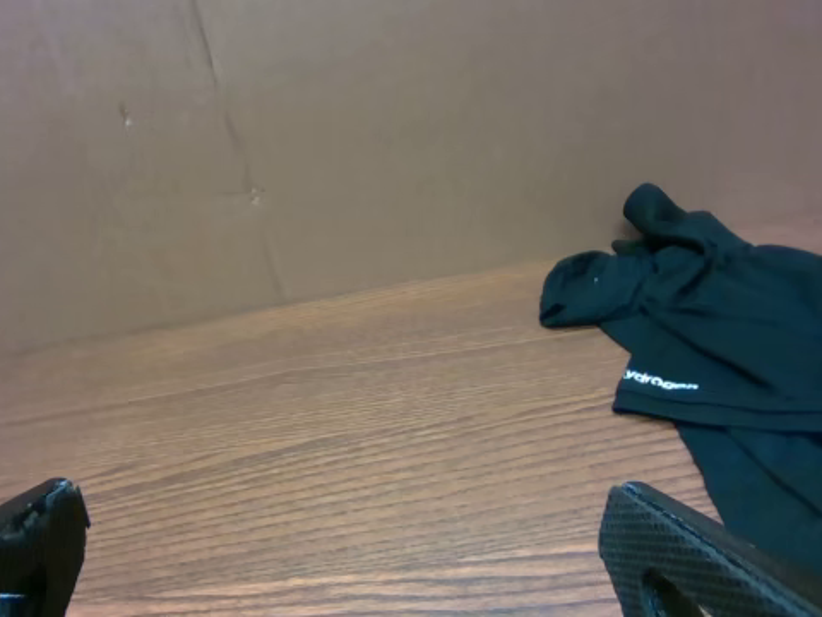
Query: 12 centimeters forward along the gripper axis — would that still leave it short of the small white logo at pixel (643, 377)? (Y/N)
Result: Y
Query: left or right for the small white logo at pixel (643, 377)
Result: My answer: right.
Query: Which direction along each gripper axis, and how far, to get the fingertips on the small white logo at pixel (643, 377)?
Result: It's 20.5 centimeters right, 13.2 centimeters down and 25.6 centimeters forward.
